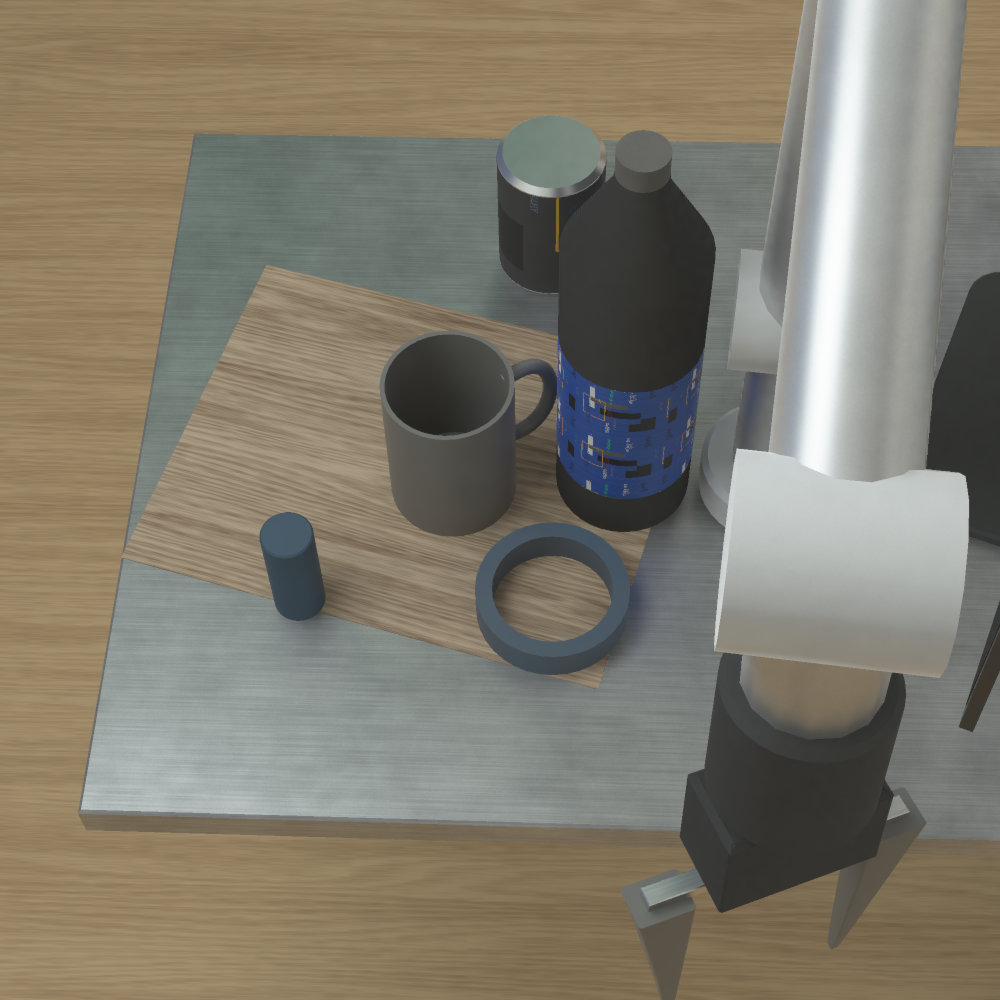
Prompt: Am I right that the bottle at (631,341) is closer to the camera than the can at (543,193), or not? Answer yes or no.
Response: yes

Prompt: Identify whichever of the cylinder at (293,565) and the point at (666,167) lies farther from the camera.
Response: cylinder at (293,565)

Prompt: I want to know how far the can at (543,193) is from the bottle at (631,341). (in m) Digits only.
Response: 0.23

